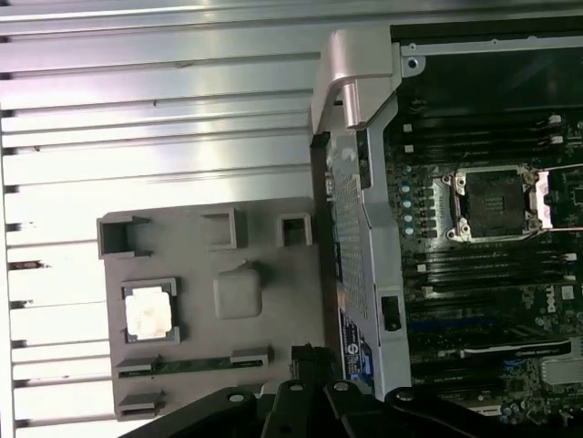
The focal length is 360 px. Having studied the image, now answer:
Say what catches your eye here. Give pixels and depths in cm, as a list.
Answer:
- cpu (148, 312): 34.5 cm
- socket (496, 202): 36.0 cm

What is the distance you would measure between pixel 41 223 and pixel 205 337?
0.207 meters

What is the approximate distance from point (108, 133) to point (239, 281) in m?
0.251

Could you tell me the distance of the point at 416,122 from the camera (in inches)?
14.33

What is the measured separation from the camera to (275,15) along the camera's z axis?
0.381m

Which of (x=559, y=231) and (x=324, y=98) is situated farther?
(x=559, y=231)

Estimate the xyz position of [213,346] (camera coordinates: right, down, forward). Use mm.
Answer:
(-78, 123, 360)

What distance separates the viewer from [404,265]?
35.5 centimetres

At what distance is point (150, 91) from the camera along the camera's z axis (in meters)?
0.376

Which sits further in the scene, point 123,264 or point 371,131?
point 123,264

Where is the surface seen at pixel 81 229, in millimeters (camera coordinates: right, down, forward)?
(-216, 6, 368)

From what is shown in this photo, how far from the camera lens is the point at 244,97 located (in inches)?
14.87

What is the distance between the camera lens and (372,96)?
21.2 cm

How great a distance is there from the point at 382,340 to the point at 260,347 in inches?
7.36

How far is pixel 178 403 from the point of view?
35.6 cm

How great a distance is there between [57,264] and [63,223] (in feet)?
0.140

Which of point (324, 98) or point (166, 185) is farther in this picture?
point (166, 185)

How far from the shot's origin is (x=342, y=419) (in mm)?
95
